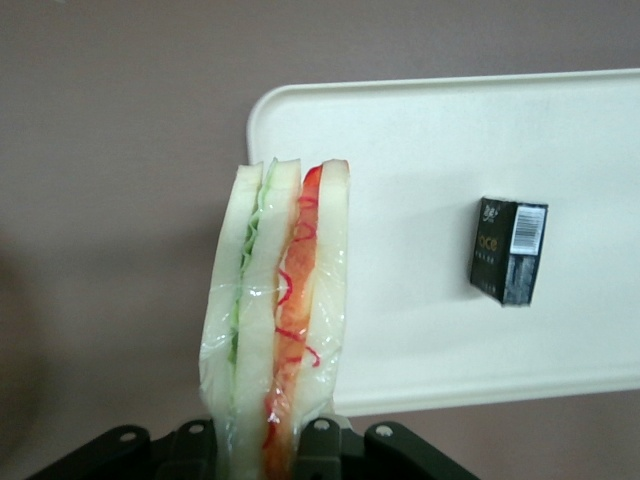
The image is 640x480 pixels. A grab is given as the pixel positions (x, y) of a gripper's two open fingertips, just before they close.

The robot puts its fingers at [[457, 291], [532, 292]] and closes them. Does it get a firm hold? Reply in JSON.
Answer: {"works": true}

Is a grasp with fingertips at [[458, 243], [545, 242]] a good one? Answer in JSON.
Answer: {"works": true}

